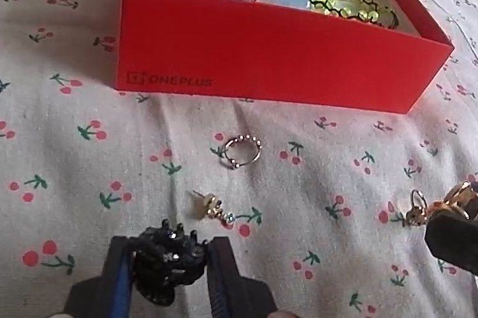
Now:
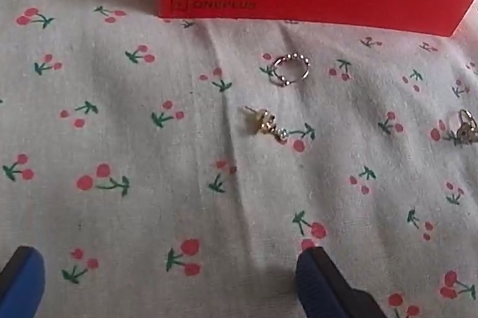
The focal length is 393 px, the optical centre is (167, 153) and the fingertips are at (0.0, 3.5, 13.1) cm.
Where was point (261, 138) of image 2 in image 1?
[207, 223]
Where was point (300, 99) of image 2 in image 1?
[249, 182]
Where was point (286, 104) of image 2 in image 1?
[234, 187]
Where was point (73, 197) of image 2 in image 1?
[19, 272]
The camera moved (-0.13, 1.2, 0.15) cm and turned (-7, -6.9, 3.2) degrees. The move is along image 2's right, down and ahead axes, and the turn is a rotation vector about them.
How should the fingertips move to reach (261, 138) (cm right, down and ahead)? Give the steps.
Match in image 1: (207, 223)
Lens distortion: small
With the camera's turn undone = (207, 223) rotated by (7, 6.9, -3.2) degrees = (257, 171)
Disparity in y = 171 - 138 = 33 px
Pixels from centre = 171 - 153 = 18 px
Depth = (focal length * move down - pixels from centre * move ahead) / disparity = (393 * 1.2 - 18 * 0.15) / 33 = (471.6 - 2.7) / 33 = 468.9 / 33 = 14.2 cm
Right of the camera = (x - centre x) * depth / focal length = (261 - 167) * 14.2 / 393 = 3.4 cm
Down from the camera = (y - centre y) * depth / focal length = (138 - 153) * 14.2 / 393 = -0.5 cm
From the fingertips = (right, down, depth) - fingertips = (3.4, -0.5, 14.2) - (0.0, 3.5, 13.1) = (3.4, -4.0, 1.1) cm
Between the fingers? no
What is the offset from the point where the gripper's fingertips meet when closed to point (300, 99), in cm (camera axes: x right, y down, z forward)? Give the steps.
Match in image 1: (249, 182)
Lens distortion: too large to triangulate
Depth: about 14.6 cm
Right of the camera: about 5.2 cm
Down from the camera: about -2.1 cm
From the fingertips = (right, down, depth) - fingertips = (5.2, -2.1, 14.6) - (0.0, 3.5, 13.1) = (5.2, -5.6, 1.5) cm
Between the fingers? no
